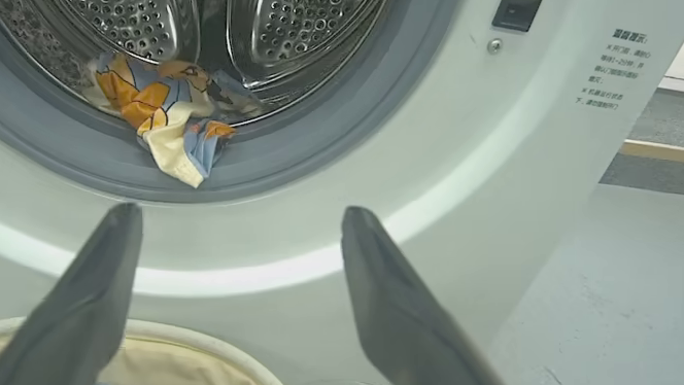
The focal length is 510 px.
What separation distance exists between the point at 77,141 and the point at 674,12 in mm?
368

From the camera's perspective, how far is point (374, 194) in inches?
14.74

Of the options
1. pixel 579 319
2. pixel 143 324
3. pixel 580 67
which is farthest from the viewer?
pixel 579 319

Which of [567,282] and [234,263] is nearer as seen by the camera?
[234,263]

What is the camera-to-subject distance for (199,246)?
388 millimetres

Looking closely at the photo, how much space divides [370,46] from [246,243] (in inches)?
6.88

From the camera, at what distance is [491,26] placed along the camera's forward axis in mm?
307

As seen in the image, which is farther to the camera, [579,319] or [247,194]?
[579,319]

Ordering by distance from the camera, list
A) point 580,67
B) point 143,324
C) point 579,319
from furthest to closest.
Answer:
point 579,319
point 143,324
point 580,67

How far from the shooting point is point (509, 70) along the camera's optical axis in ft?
1.064

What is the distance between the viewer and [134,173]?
0.342 meters

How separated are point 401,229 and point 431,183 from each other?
39 millimetres

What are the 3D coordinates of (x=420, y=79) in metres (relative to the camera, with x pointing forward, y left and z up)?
(0.325, -0.047, 0.070)

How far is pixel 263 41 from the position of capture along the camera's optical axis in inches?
12.96

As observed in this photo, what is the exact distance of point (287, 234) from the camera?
1.282 feet

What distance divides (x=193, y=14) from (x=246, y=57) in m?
0.046

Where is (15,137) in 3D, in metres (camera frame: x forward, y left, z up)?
(0.307, 0.215, 0.036)

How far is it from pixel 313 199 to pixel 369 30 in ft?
0.414

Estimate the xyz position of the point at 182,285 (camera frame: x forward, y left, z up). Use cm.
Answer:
(39.6, 12.6, -7.5)

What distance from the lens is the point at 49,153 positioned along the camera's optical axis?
320 millimetres

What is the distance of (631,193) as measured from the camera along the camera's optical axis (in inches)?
49.02

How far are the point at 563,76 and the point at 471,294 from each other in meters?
0.184

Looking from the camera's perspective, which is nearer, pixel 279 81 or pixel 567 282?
pixel 279 81
